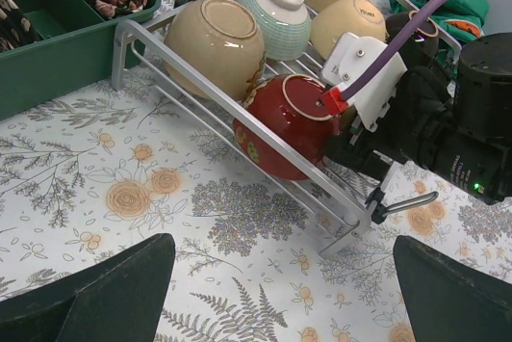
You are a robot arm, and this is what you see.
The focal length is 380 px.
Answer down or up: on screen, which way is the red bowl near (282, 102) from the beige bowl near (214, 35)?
down
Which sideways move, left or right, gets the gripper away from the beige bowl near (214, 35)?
right
